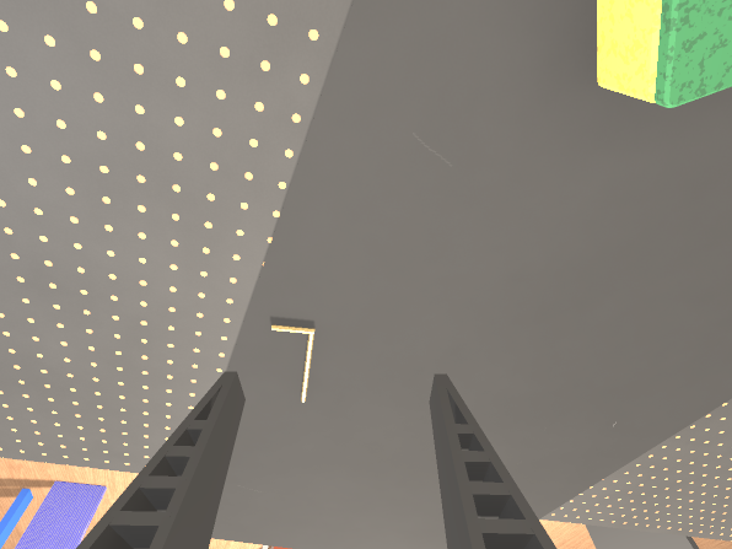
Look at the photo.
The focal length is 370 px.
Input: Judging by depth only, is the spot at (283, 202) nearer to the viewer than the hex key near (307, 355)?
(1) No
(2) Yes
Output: 2
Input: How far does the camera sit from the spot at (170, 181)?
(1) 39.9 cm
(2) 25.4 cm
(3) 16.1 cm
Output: 3
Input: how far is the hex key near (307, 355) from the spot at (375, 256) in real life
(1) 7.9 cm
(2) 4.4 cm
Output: 1
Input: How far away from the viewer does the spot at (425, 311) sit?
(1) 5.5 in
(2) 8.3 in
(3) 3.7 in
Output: 2
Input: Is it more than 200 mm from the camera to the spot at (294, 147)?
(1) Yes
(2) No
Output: 2
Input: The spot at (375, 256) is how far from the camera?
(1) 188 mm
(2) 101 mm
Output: 1
